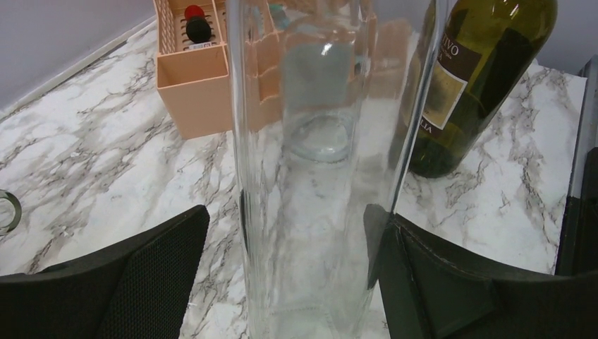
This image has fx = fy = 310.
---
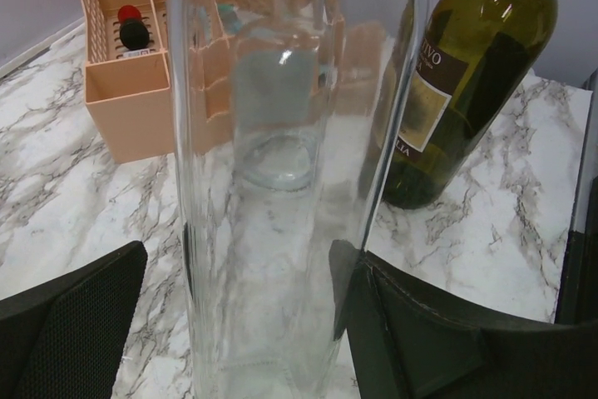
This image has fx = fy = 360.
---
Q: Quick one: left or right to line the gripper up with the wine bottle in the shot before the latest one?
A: Right
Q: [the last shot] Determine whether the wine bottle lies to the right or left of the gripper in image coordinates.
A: Right
